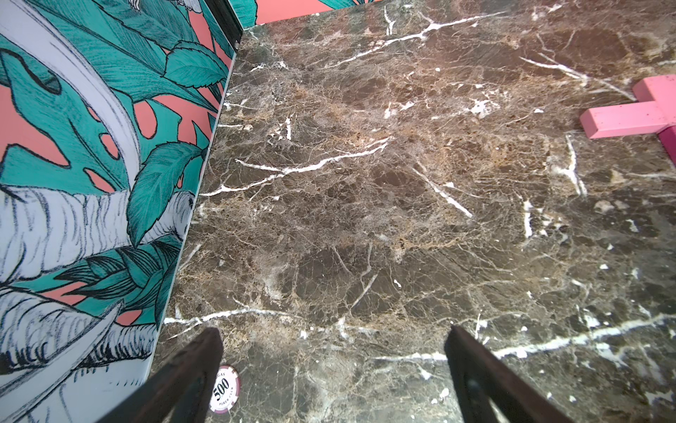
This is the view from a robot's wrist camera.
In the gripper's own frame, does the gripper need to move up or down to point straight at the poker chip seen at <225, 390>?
down
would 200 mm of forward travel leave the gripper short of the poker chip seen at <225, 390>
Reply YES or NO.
NO
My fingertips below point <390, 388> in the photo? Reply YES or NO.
NO
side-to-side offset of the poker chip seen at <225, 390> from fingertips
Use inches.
left: 4 in
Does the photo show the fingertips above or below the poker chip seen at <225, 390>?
above
